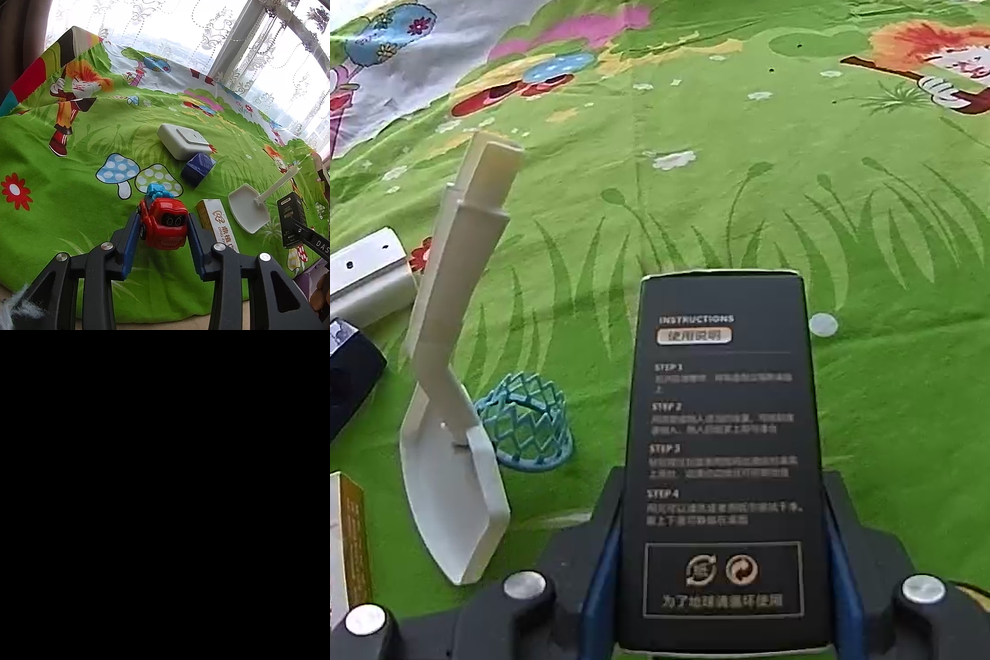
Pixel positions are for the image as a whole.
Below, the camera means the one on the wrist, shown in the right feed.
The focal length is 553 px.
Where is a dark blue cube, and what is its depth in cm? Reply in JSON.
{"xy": [330, 382], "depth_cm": 17.9}
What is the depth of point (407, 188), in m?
0.293
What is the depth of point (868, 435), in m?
0.162
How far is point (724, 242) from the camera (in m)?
0.220
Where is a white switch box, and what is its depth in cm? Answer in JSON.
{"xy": [344, 297], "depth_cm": 20.7}
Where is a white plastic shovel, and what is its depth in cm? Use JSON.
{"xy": [451, 463], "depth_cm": 15.0}
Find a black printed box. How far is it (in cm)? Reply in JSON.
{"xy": [724, 409], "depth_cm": 10.7}
